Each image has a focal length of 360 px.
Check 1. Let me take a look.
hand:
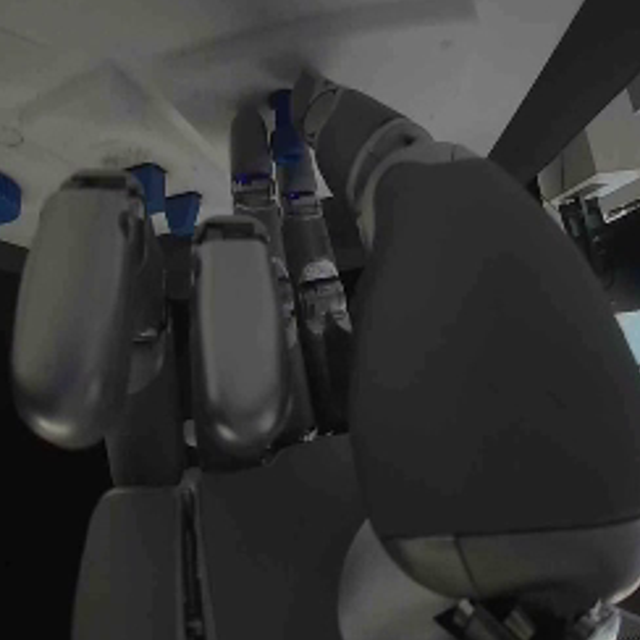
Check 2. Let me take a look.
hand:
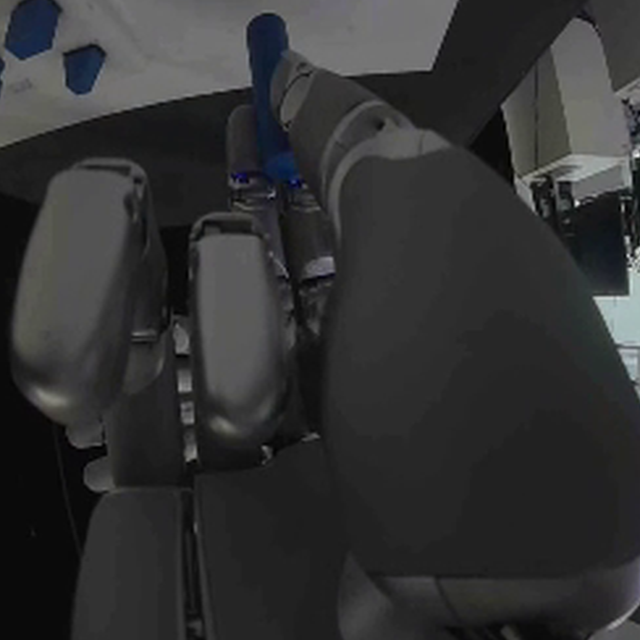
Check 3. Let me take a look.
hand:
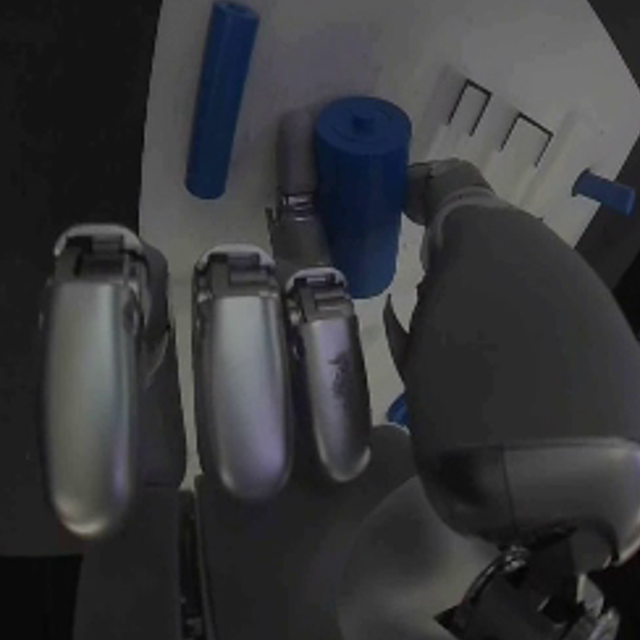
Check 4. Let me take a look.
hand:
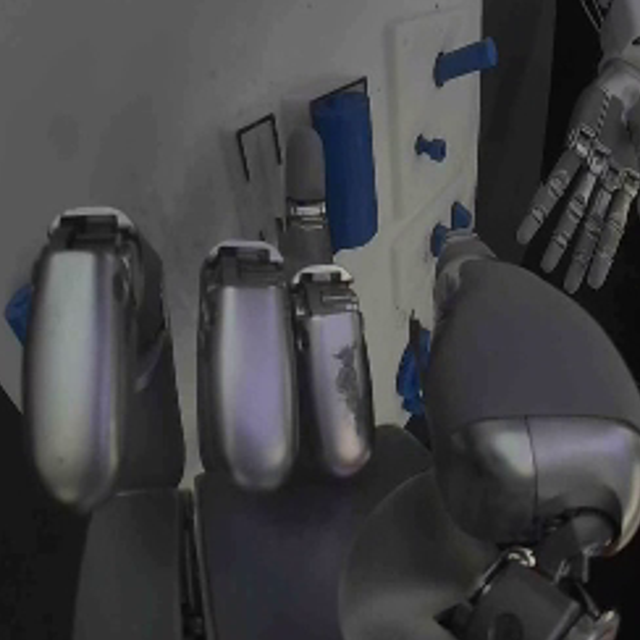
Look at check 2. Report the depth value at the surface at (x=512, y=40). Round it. Approx. 18 centimeters
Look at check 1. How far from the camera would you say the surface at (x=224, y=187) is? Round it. Approx. 20 centimeters
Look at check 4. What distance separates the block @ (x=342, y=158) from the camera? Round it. Approx. 16 centimeters
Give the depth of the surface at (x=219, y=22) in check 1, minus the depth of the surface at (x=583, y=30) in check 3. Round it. -5 centimeters
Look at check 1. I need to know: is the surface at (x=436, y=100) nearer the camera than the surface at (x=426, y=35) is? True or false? False
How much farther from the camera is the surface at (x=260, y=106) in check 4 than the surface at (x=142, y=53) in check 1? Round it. 6 centimeters
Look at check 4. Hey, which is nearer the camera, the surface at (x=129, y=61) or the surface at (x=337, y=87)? The surface at (x=129, y=61)
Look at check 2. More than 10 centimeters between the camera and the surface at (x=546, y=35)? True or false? True
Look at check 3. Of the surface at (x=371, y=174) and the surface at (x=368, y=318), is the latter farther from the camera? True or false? True
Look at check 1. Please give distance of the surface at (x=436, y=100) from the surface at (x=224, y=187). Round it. Approx. 13 centimeters
